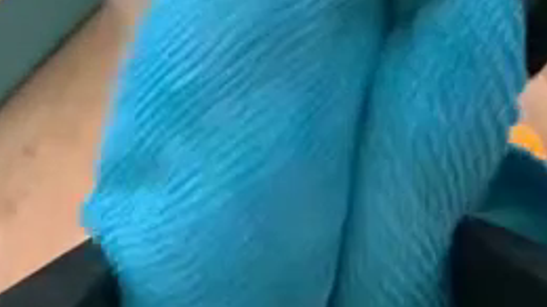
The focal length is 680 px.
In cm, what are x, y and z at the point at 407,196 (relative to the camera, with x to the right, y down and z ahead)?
(1.8, 0.6, 9.2)

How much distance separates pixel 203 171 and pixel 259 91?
0.012m

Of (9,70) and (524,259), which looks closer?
(524,259)

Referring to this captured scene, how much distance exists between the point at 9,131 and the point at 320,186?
0.437 metres

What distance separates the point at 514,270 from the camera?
3.47 inches

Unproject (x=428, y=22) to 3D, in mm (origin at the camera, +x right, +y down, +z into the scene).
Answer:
(20, -17, 89)

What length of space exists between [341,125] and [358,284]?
0.022 m

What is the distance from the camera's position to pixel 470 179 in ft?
0.308

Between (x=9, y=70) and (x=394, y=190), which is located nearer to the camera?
(x=394, y=190)

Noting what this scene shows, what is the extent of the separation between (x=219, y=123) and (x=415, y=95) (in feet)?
0.086

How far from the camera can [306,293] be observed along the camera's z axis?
92 mm

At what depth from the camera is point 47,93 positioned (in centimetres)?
50.5

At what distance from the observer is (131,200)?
87 mm

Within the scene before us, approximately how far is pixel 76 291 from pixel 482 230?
0.057 metres

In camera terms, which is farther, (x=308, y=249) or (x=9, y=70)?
(x=9, y=70)

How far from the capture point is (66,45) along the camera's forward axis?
55.0 cm

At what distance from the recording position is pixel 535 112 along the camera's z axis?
39.5cm

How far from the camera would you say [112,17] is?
567 millimetres

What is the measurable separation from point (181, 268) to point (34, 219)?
13.83 inches

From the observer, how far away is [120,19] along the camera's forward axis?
56.2 cm

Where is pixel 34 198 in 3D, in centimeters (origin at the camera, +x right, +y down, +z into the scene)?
(-15.0, 2.8, 42.2)
